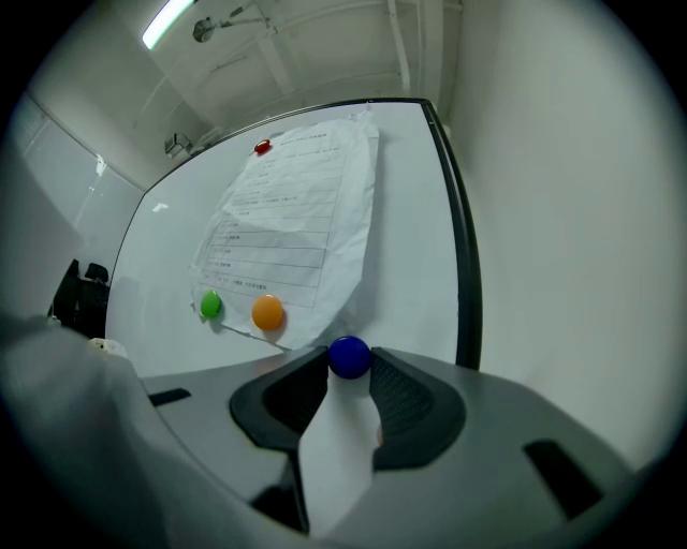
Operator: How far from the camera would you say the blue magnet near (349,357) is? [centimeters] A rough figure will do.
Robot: 11cm.
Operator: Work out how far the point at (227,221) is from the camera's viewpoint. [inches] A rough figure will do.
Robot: 7in.
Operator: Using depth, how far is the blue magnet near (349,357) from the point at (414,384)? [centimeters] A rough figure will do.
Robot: 6cm.
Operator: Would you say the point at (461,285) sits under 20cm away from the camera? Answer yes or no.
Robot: Yes.
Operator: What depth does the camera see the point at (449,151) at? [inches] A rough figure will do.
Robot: 6in.
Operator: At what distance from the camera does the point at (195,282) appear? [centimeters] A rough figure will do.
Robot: 15cm.
